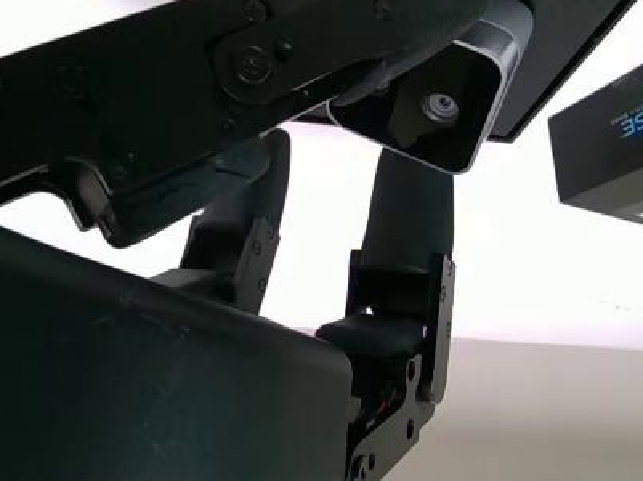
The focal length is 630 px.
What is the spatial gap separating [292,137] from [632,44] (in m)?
0.144

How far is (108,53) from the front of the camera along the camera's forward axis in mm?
79

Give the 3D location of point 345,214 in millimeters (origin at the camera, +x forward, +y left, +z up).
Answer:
(385, -14, 16)

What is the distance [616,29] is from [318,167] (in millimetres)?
154

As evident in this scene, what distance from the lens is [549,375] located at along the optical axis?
1.081 metres

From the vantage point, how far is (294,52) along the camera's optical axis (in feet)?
0.299

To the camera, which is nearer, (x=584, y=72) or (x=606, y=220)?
(x=584, y=72)

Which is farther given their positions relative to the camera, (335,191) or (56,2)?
(335,191)

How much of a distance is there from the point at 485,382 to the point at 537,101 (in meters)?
0.941

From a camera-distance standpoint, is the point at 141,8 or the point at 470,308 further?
the point at 470,308

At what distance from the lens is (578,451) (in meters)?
1.076

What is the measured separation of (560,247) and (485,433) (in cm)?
69.9

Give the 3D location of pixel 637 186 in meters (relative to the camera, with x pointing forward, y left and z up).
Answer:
(0.241, -0.120, 0.021)

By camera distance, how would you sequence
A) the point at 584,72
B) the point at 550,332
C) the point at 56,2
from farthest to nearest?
the point at 550,332 > the point at 584,72 > the point at 56,2

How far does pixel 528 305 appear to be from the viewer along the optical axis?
604 millimetres

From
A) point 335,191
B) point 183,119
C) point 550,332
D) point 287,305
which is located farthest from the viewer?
point 550,332

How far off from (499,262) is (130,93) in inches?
16.75

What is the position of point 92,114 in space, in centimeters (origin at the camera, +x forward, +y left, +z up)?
(7.8, 2.9, 1.6)

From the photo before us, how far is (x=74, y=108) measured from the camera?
7.7cm

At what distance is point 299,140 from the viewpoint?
0.965 ft

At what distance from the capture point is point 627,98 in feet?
0.765

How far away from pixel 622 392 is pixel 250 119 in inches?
45.88

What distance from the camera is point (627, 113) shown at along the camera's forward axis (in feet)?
0.764
